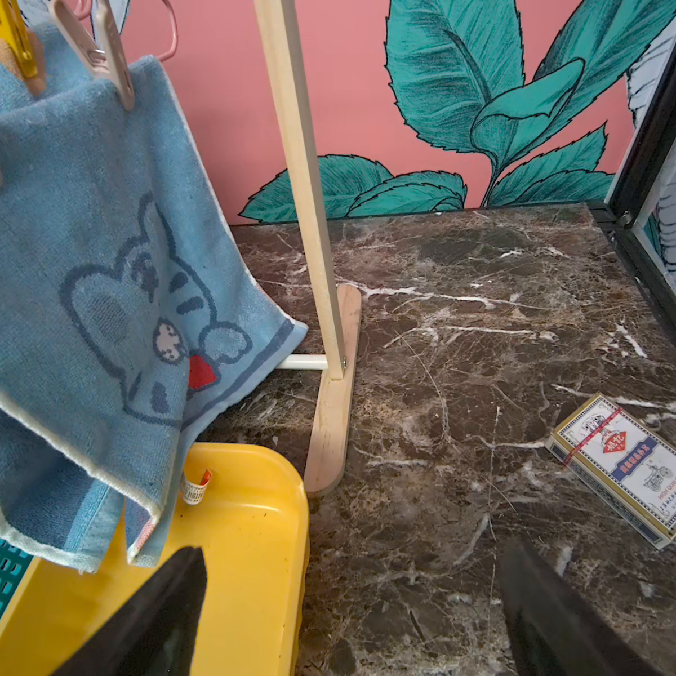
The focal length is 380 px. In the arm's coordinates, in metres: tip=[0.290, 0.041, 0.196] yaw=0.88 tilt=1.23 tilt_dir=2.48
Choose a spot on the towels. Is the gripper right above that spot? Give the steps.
Towels: at (57, 252)
Spot straight below the gripper: (377, 664)
Error right in the image ≈ -0.148 m
Error up in the image ≈ 0.136 m
Image right, in the arm's axes = (cos(yaw), sin(yaw)) = (cos(0.88), sin(0.88)) = (0.637, 0.771)
Image up, in the arm's axes = (-sin(yaw), cos(yaw)) = (-0.771, 0.637)
Move = error right × image right + error up × image up = -0.148 × (0.637, 0.771) + 0.136 × (-0.771, 0.637) = (-0.199, -0.027) m
Goal = tip + move = (0.290, 0.041) + (-0.199, -0.027) = (0.091, 0.014) m
Distance to move = √((-0.199)² + (-0.027)²) = 0.201 m
Lined up (within 0.02 m)? 0.201 ≥ 0.02, so no
